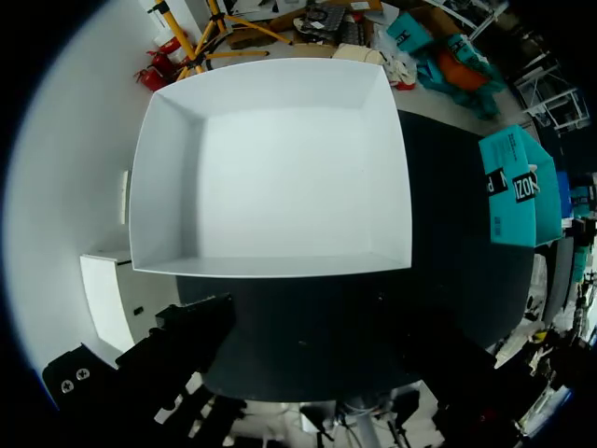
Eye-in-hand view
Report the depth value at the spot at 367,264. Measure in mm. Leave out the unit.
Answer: 249
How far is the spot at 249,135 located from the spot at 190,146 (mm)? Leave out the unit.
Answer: 133
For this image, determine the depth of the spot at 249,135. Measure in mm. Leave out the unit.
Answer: 338
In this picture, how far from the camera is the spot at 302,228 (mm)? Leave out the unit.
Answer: 343
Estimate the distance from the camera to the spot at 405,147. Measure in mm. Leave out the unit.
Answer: 345
